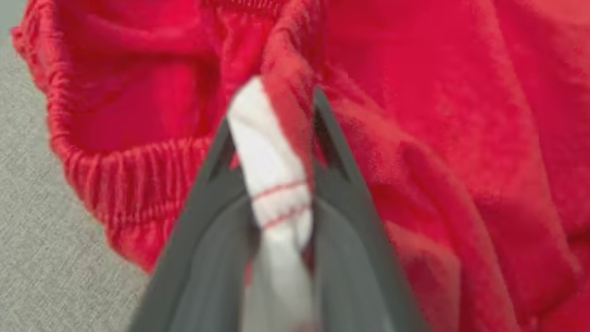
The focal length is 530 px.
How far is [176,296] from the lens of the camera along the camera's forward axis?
63 millimetres

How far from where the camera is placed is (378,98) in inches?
5.34

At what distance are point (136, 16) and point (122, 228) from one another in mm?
62

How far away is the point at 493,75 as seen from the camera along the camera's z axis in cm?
12.5

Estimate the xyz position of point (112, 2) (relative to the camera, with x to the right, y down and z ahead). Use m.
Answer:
(-0.051, -0.045, 0.141)

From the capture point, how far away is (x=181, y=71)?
0.479 feet

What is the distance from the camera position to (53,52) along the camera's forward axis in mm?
122

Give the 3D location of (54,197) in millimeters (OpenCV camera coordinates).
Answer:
(-98, 13, 217)

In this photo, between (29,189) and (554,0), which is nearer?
(554,0)

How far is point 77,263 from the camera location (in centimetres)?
19.9

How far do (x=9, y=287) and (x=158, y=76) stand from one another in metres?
0.119

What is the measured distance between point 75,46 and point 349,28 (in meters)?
0.072

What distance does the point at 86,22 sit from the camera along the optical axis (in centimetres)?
13.2

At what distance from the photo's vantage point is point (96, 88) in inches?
5.12

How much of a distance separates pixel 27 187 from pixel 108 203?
0.137 meters

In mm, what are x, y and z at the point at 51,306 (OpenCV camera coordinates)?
(-87, 50, 194)

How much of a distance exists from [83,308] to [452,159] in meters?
0.136

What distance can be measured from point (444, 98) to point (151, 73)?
7.6 centimetres

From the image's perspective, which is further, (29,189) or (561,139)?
(29,189)

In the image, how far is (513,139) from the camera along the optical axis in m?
0.121
